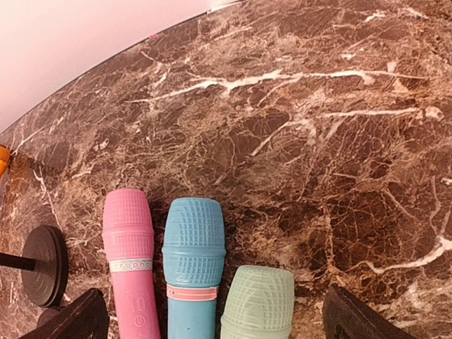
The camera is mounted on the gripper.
> Sideways move to line up with the pink microphone, please.
A) left by 69 mm
B) right by 69 mm
A
> Along the gripper's pointing direction, would the pink microphone lie beyond a 50 mm advance?
A) No
B) Yes
B
